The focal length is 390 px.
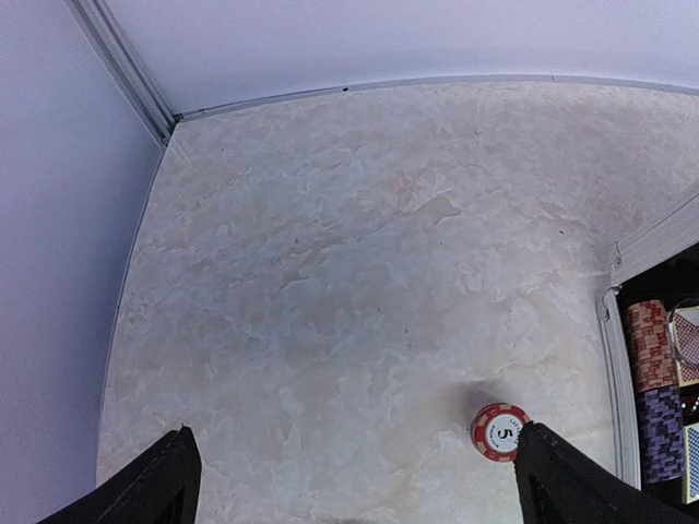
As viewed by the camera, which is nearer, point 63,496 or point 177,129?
point 63,496

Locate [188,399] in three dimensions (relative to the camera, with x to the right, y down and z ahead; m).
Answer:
(-0.141, 0.119, 0.302)

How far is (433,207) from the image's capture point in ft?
1.156

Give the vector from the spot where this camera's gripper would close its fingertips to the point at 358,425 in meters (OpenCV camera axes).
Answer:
(0.005, 0.072, 0.180)

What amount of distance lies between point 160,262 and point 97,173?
14.6 cm

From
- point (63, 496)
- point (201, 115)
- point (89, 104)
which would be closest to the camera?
point (63, 496)

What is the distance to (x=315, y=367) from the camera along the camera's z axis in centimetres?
30.1

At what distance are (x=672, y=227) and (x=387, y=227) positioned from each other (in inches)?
9.36

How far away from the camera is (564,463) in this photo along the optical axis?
68 millimetres

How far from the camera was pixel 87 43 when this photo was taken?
1.110 ft

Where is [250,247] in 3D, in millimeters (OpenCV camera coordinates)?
(-96, -15, 363)

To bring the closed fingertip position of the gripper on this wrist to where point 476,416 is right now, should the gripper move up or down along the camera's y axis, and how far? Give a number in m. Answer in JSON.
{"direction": "down", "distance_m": 0.056}

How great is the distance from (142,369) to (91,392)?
82 mm

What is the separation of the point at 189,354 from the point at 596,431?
35.1 cm

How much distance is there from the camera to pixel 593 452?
23.1 cm

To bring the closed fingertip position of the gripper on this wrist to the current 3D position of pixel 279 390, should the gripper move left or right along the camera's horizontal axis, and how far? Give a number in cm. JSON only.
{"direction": "left", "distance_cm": 5.9}

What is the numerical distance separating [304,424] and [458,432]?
118mm

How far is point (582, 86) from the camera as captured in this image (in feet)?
1.340

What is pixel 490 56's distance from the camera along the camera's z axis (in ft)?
1.429

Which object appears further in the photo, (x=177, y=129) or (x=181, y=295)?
(x=177, y=129)

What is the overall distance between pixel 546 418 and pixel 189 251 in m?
0.362

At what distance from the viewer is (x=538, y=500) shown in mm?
78

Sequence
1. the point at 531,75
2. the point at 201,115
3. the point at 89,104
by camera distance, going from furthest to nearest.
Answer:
1. the point at 201,115
2. the point at 531,75
3. the point at 89,104

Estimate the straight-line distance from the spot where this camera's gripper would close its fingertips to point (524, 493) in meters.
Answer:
0.048

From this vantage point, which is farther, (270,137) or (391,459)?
(270,137)

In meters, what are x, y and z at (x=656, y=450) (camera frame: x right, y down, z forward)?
(0.220, 0.135, 0.192)

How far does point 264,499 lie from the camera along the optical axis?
25.5 centimetres
